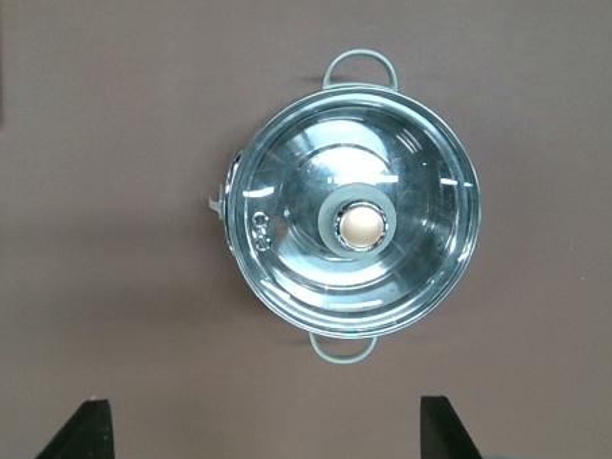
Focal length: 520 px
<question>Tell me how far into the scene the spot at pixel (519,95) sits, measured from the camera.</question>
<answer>61.2 centimeters.</answer>
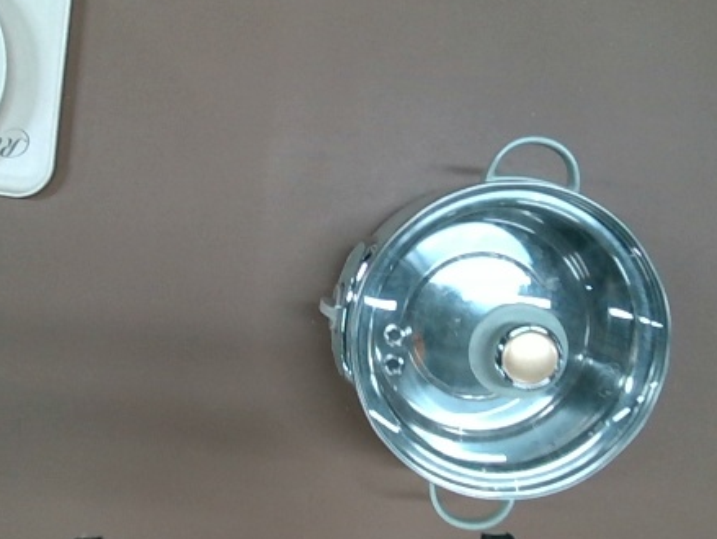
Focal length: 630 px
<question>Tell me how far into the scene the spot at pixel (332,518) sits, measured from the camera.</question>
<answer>60.6 centimeters.</answer>
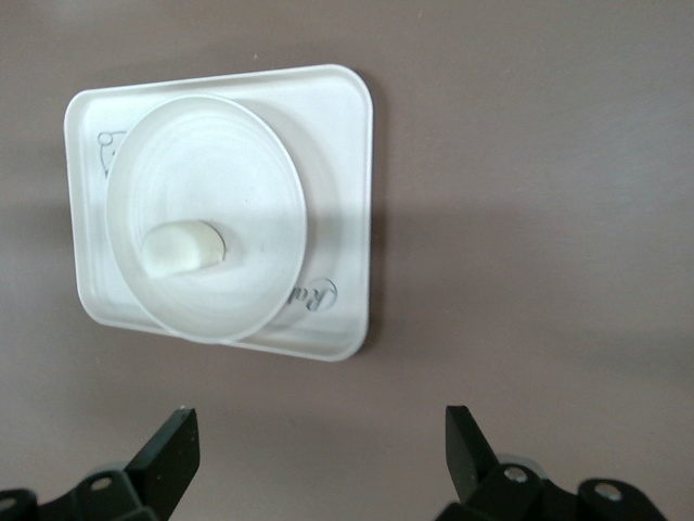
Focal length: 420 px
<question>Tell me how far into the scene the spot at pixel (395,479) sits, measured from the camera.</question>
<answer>33.7 centimeters.</answer>
